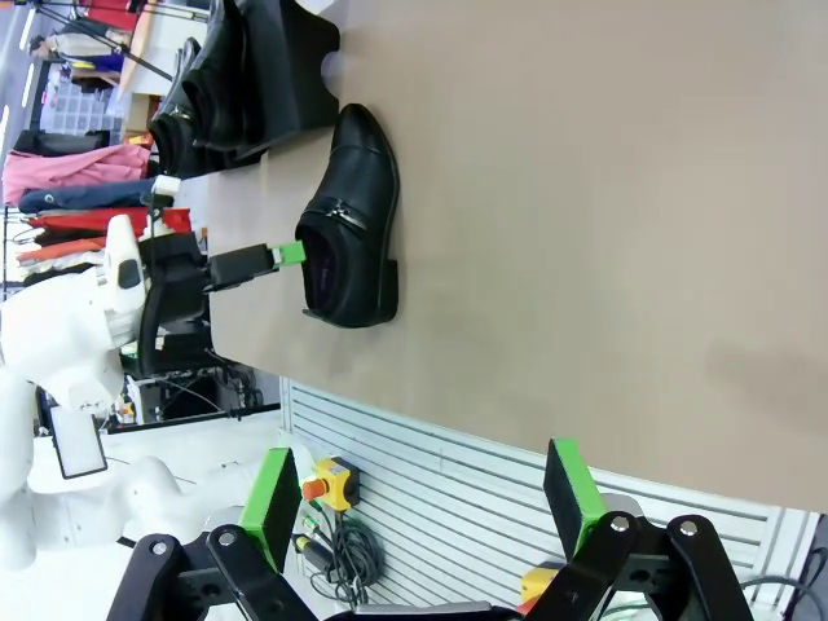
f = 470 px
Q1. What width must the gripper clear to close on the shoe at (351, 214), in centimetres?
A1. It's about 10.3 cm across.

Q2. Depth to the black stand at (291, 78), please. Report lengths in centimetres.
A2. Maybe 54.3 cm.

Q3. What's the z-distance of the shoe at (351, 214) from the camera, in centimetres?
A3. The shoe at (351, 214) sits about 49.5 cm away.

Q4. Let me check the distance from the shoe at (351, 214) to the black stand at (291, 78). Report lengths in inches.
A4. It's about 9.0 in.

